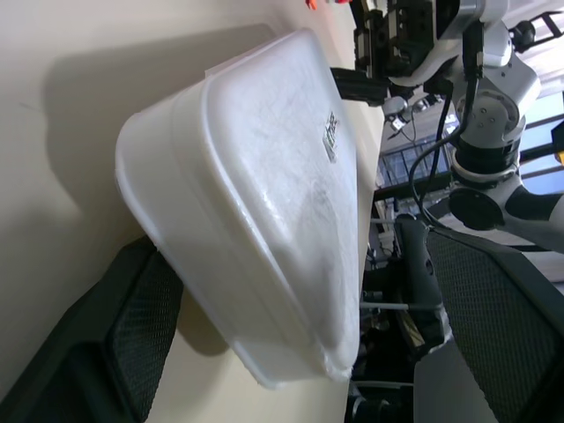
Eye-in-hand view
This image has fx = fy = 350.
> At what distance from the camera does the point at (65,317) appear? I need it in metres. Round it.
0.06 m
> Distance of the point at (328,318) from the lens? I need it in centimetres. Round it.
8 cm
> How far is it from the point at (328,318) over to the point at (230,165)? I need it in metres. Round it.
0.04 m
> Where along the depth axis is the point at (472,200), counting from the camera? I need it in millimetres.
381 mm
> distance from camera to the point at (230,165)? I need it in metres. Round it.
0.07 m
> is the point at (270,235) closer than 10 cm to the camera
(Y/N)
Y
